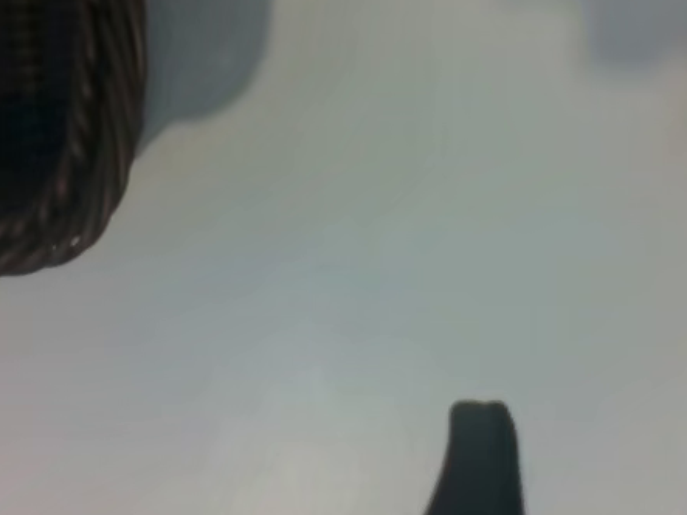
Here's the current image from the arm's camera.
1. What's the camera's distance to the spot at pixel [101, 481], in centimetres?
about 33.1 cm
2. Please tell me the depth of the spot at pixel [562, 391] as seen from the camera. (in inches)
about 11.9 in
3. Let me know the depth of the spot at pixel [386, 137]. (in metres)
about 0.298 m
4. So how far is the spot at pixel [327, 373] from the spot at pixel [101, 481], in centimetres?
about 10.2 cm
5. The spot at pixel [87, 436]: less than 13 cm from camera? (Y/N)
N
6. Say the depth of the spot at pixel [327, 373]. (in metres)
about 0.314 m
